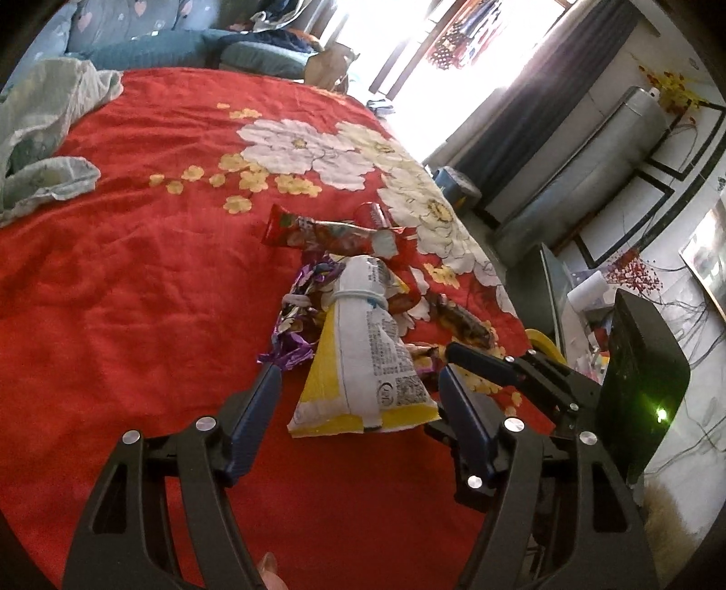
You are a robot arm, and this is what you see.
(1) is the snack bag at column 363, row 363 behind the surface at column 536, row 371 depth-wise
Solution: No.
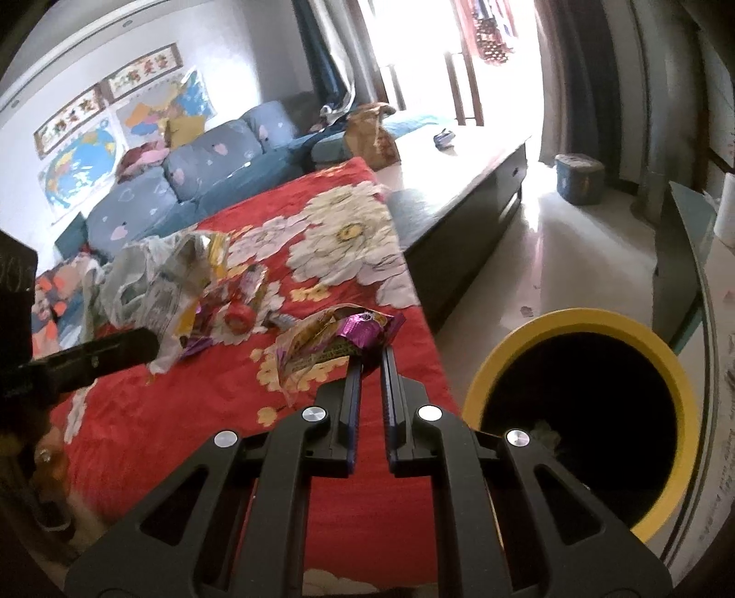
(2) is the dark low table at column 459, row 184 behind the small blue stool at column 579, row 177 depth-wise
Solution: No.
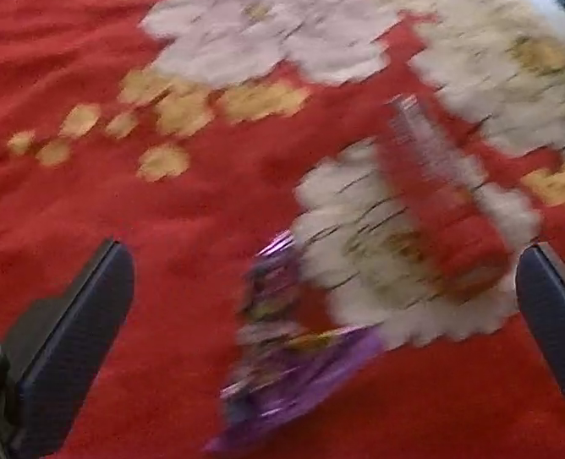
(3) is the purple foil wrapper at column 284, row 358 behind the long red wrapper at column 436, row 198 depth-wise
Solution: No.
